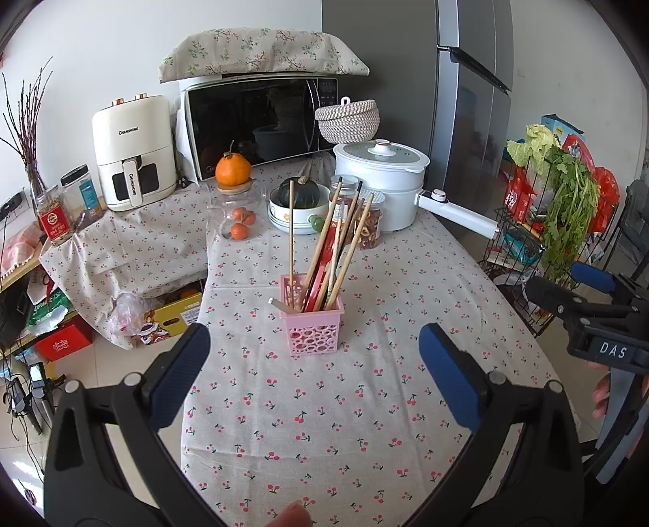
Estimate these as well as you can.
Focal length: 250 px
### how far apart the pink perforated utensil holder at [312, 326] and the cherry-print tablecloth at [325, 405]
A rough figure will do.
0.11 meters

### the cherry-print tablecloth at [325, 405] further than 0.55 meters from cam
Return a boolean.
false

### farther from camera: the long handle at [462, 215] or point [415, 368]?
the long handle at [462, 215]

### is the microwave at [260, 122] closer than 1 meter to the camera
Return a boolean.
true

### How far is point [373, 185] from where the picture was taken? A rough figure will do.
0.50 meters

